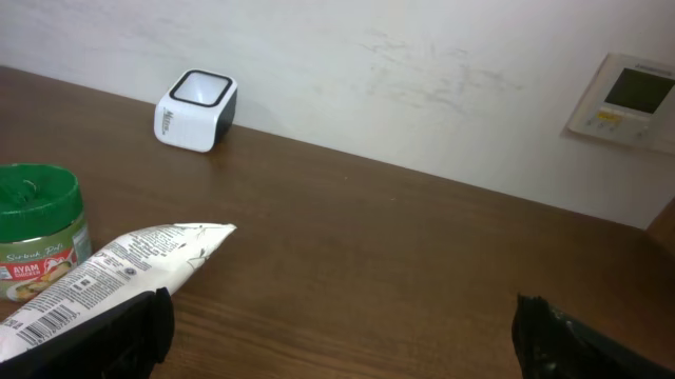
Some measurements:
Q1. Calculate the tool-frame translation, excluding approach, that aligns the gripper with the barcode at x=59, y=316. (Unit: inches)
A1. Left 6.5 in / down 3.3 in

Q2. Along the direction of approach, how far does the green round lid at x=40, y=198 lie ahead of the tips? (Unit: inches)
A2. 5.3 in

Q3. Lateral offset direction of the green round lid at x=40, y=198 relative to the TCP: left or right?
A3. Left

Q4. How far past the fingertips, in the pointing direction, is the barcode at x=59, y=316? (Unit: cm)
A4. 8.0 cm

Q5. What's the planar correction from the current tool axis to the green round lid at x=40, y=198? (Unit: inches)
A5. Left 8.0 in / down 1.3 in

